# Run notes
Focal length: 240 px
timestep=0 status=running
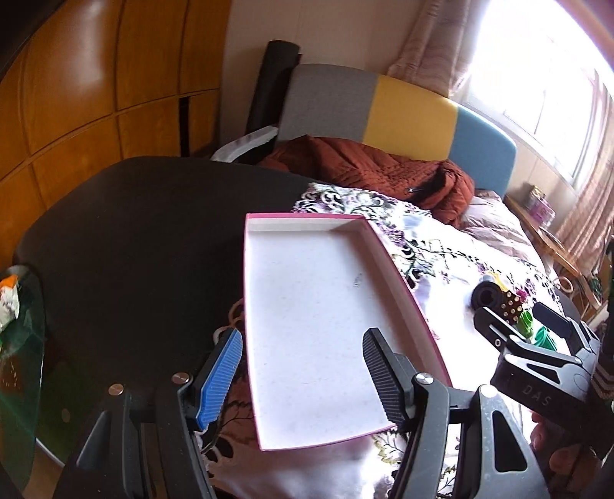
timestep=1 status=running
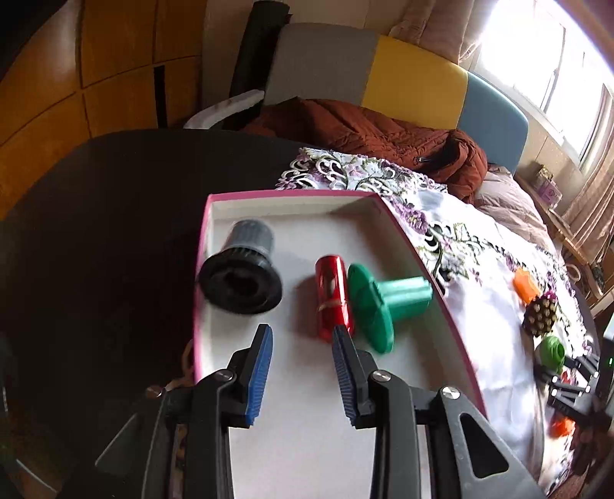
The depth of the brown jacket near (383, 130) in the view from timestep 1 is 59.8 centimeters.
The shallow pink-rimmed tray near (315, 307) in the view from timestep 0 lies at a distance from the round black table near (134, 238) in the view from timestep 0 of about 30.4 centimeters.
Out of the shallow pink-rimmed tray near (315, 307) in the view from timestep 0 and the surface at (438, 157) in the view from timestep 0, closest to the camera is the shallow pink-rimmed tray near (315, 307) in the view from timestep 0.
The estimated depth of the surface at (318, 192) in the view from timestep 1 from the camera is 24.1 centimeters.
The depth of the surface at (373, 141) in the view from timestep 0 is 85.1 centimeters.
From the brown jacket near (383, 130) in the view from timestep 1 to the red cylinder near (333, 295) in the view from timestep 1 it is 65.5 centimeters.
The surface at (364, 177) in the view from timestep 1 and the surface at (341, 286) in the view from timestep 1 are 22.4 centimeters apart.
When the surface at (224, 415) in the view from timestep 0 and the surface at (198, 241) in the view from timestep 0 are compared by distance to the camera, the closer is the surface at (224, 415) in the view from timestep 0.
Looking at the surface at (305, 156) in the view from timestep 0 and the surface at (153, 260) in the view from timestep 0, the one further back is the surface at (305, 156) in the view from timestep 0.
